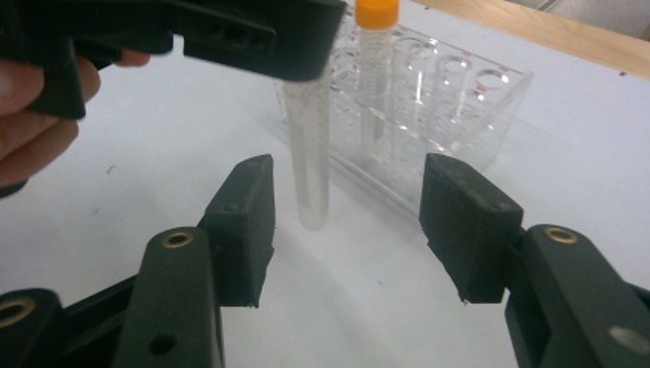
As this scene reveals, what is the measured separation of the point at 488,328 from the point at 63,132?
21.8 cm

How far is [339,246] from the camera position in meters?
0.22

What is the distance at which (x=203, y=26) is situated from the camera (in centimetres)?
8.0

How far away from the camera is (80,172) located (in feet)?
0.90

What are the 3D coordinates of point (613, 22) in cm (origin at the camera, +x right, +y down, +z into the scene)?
(133.4, -74.5, 153.0)

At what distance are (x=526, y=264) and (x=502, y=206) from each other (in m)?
0.01

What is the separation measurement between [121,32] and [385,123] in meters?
0.15

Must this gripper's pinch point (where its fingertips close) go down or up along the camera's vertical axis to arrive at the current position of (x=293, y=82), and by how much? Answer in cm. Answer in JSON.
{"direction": "up", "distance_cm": 3.5}

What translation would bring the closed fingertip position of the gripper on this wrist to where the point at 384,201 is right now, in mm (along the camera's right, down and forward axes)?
(33, 6, 121)

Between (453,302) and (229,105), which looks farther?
(229,105)

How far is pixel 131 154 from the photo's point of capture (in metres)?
0.28

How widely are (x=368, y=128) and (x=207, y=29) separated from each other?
0.479ft

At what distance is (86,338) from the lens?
0.198 feet

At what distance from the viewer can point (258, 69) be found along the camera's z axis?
9.0cm

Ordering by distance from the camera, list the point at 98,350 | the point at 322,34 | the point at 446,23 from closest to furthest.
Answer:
the point at 98,350, the point at 322,34, the point at 446,23

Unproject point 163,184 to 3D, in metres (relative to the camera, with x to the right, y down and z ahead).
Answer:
(-0.126, 0.001, 0.259)

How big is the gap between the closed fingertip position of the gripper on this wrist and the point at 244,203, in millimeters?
44

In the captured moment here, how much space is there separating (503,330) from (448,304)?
0.03 m

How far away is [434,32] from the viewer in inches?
13.77

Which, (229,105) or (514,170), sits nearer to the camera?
(514,170)

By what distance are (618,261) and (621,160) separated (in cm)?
8.4

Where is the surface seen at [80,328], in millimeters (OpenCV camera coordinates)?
(-46, 28, 63)

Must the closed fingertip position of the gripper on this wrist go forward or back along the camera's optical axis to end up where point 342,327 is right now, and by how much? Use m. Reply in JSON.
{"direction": "forward", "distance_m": 0.074}

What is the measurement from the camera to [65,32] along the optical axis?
0.208 feet

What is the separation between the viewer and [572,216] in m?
0.21

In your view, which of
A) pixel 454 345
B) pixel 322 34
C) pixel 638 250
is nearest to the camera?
pixel 322 34
